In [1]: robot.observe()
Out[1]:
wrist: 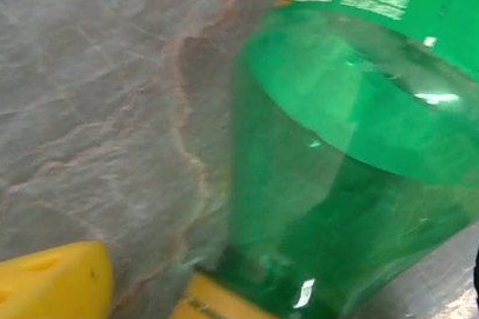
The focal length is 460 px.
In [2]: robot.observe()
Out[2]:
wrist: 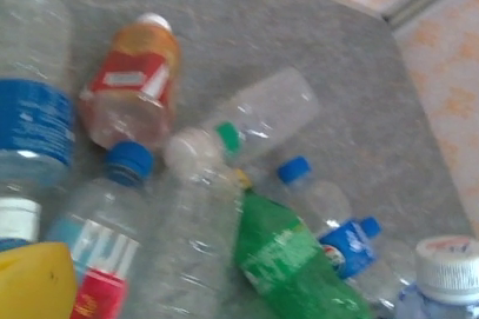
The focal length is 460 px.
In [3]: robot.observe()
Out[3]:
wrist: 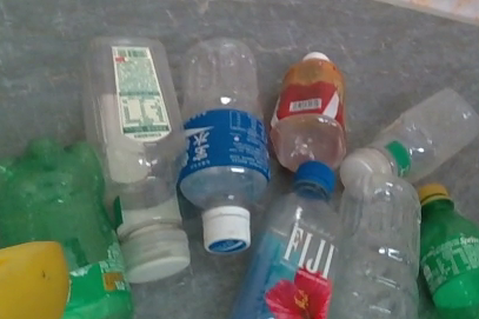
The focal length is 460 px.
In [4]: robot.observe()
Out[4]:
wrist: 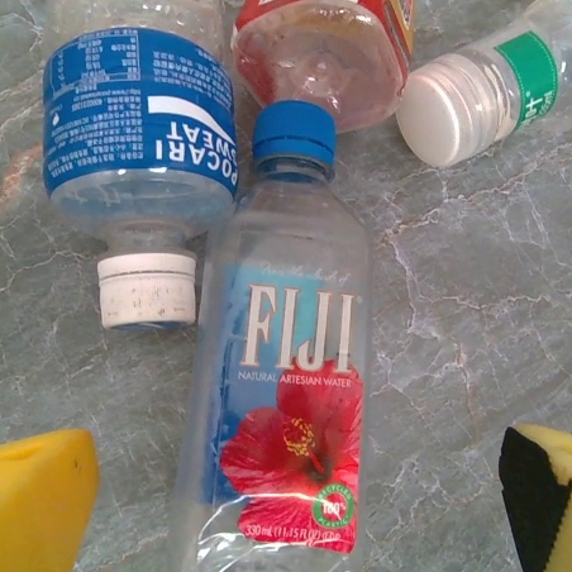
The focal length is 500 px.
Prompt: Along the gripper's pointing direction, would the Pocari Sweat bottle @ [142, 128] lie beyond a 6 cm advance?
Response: Yes.

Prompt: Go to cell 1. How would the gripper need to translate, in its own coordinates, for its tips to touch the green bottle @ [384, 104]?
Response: Right by 1.4 cm / up by 3.9 cm / back by 0.5 cm.

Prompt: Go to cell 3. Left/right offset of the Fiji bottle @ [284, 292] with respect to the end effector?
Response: Left by 0.3 cm.

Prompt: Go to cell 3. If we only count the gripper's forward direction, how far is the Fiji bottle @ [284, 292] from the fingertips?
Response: Approximately 12.3 cm.

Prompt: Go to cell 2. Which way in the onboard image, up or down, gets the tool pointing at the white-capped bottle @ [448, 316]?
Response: Down.

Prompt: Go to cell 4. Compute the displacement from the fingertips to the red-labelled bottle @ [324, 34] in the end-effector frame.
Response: Right by 0.9 cm / up by 7.0 cm / forward by 10.8 cm.

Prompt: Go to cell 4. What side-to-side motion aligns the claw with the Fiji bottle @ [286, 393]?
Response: Left by 0.2 cm.

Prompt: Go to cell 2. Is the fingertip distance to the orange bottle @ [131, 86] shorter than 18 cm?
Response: No.

